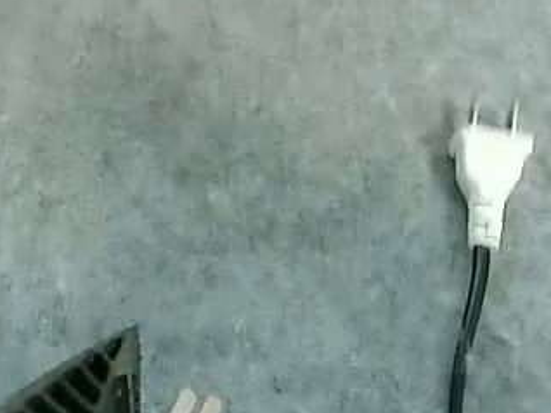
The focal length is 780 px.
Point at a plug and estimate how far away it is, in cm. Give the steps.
Location: (491, 157)
Edge pixels: (456, 163), (515, 183)
Size in the image = sqrt((515 - 456)**2 + (183 - 163)**2) = 62 px
Physical size ~ 1.9 cm
Distance from the camera = focal length * physical size / size in the image = 780 * 1.9 / 62 = 23.9 cm
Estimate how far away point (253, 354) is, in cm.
23.3
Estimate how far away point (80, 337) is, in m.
0.238
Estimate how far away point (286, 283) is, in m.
0.243
